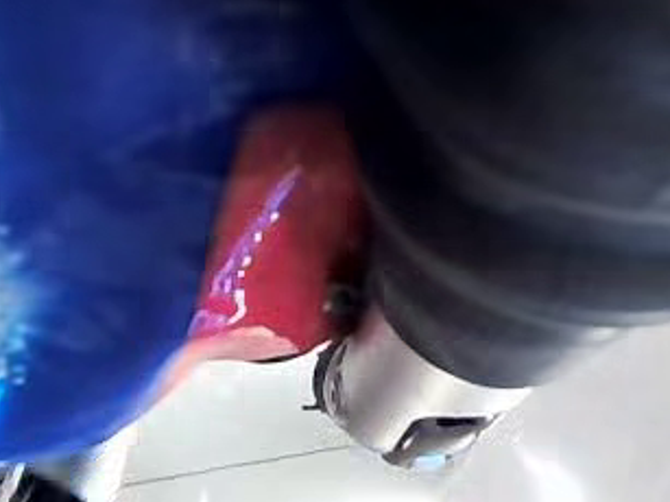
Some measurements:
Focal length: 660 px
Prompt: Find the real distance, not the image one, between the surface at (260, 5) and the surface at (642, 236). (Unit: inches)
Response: Approximately 1.8 in.

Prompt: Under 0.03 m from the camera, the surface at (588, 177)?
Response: no

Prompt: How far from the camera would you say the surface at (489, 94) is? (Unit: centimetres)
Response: 6.0 cm or so.

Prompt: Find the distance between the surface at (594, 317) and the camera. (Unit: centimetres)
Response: Around 7.2 cm.

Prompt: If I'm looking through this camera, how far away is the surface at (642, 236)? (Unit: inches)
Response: Close to 2.7 in.

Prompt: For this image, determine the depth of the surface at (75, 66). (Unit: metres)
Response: Maybe 0.072 m.

